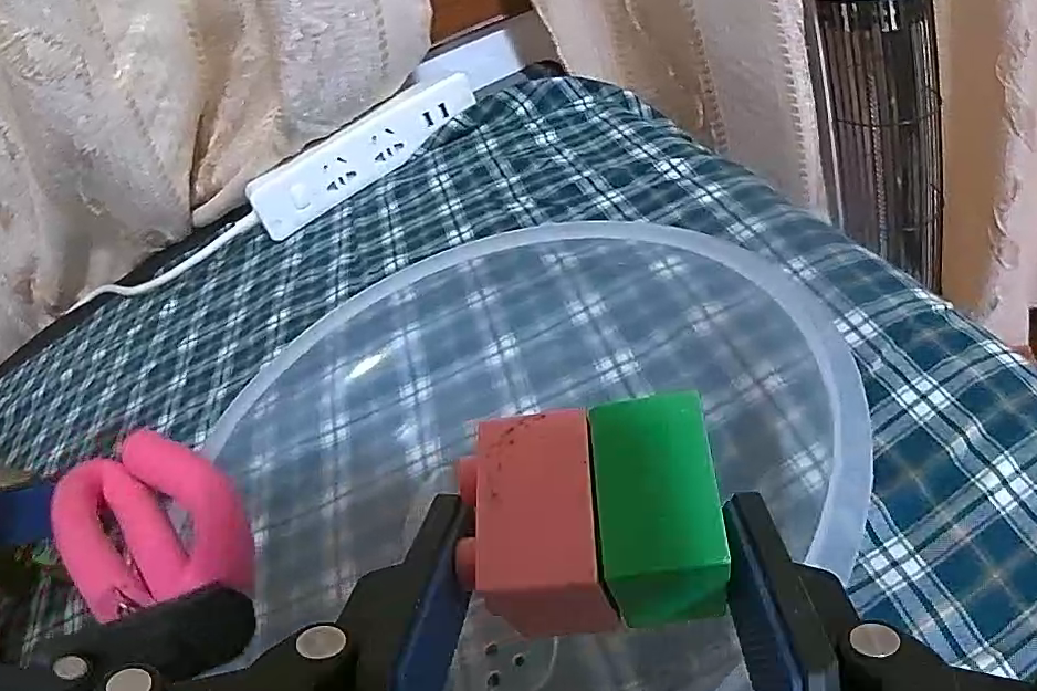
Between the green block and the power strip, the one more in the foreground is the green block.
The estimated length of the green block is 3.8 cm.
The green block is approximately 1.9 cm in width.
